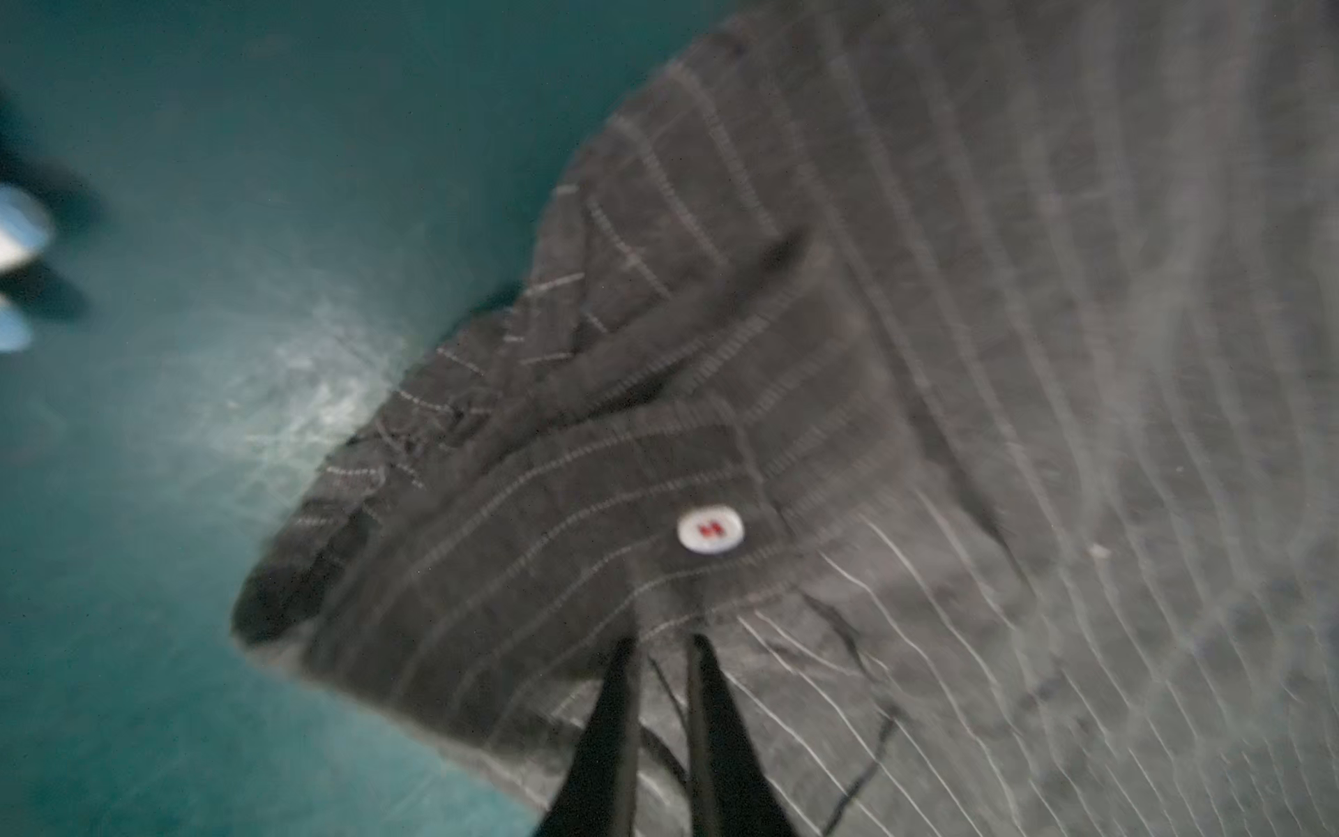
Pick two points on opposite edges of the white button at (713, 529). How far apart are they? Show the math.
True size ~ 1.4 cm
Edges: (678, 535), (743, 525)
Size in the image = sqrt((743 - 678)**2 + (535 - 525)**2) = 66 px
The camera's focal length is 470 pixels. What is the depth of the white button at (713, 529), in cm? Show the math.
Distance = focal length * true size / size in the image = 470 * 1.4 / 66 = 10.0 cm
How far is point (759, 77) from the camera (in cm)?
8.2
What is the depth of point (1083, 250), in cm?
10.2
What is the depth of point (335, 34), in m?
0.068
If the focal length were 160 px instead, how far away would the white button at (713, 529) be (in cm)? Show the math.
Distance = focal length * true size / size in the image = 160 * 1.4 / 66 = 3.4 cm
